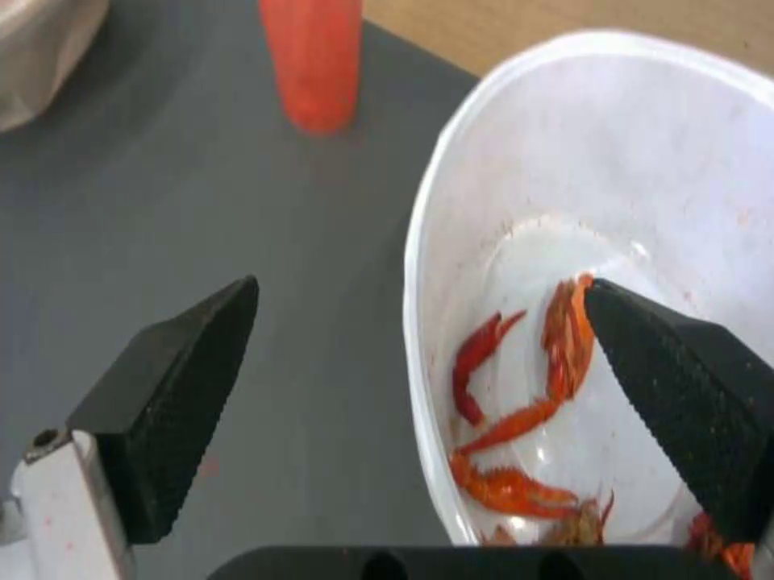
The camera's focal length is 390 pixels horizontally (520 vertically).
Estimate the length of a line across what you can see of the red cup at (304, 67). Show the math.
True size ~ 5.3 cm
Edges: (274, 67), (359, 67)
Size in pixels = 359 - 274 = 85 px
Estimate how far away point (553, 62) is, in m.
0.18
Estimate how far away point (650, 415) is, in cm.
9.2
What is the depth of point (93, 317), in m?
0.22
